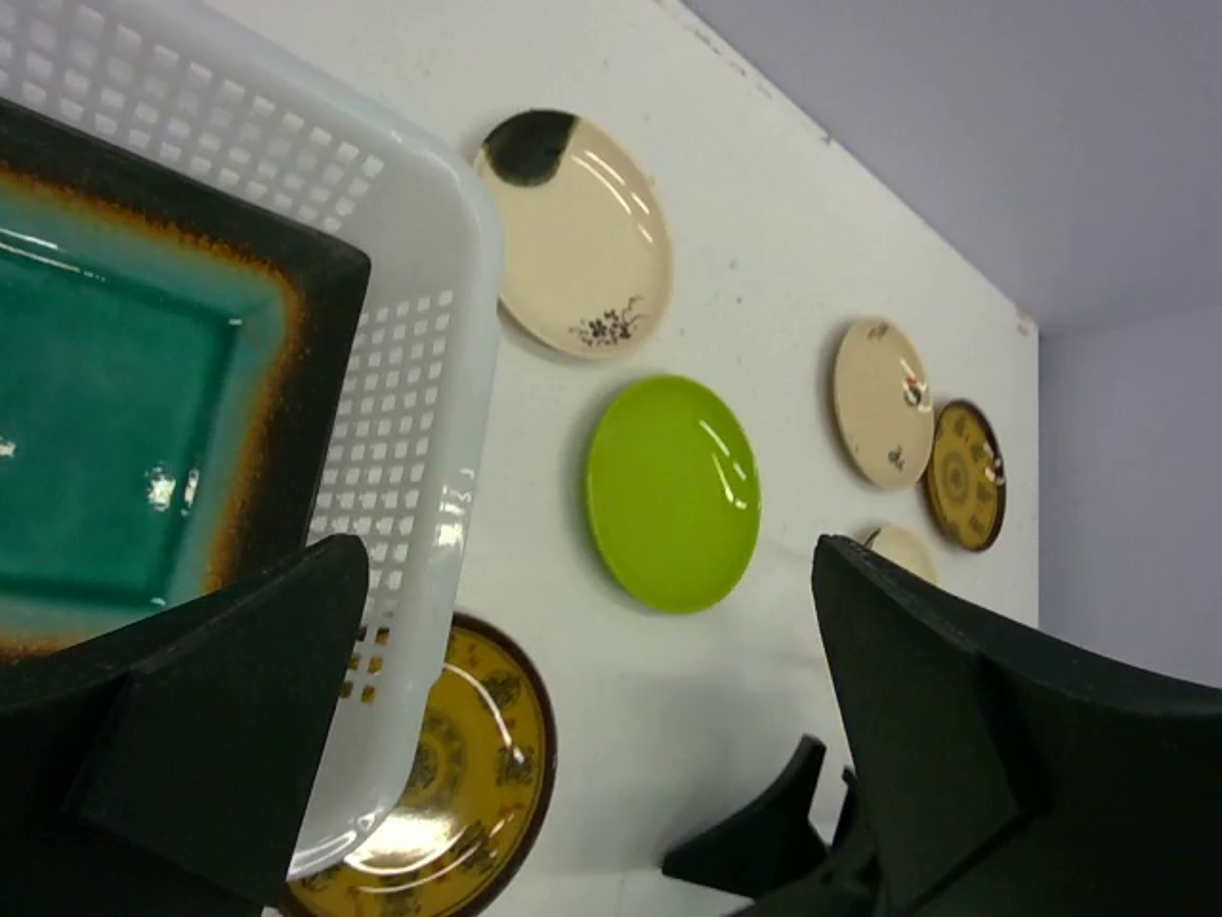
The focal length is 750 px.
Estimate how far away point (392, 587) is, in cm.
26.5
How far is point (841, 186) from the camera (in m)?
0.652
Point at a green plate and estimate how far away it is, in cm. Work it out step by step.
Position in the image: (673, 478)
Edges: (674, 377), (674, 610)
Size in the image = 610 - 377 = 233 px
Actual size ≈ 14.6 cm
Distance = focal length × actual size / size in the image = 750 × 14.6 / 233 = 47.0 cm
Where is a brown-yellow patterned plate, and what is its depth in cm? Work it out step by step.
Position in the image: (965, 478)
Edges: (965, 402), (965, 547)
Size in the image = 547 - 402 = 145 px
Actual size ≈ 14.6 cm
Distance = focal length × actual size / size in the image = 750 × 14.6 / 145 = 75.5 cm
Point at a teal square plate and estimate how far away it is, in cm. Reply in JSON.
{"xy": [180, 319], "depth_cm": 28.4}
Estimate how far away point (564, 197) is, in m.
0.448
